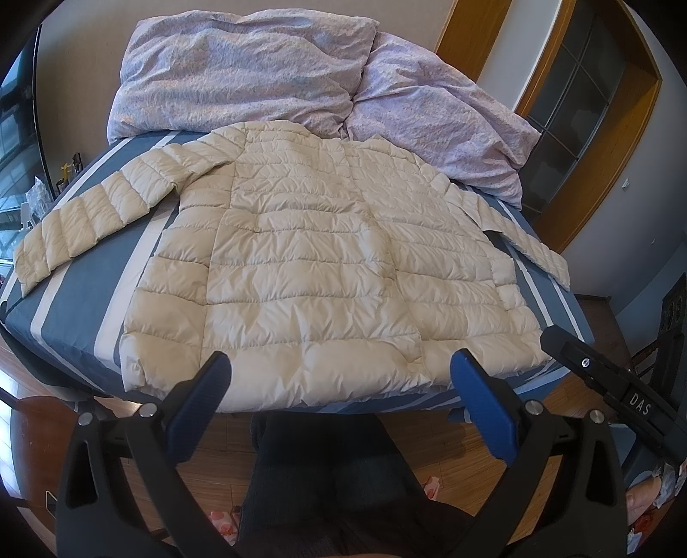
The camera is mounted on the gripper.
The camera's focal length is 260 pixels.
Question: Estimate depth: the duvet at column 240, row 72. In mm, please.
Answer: 426 millimeters

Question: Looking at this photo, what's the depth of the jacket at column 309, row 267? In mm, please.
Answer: 266 millimeters

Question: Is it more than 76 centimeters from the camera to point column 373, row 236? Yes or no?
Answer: no

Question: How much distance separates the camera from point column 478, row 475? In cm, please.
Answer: 74 centimeters

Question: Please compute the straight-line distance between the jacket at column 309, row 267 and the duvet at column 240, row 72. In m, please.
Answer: 0.52 meters

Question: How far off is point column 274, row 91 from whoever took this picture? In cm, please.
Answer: 48 centimeters

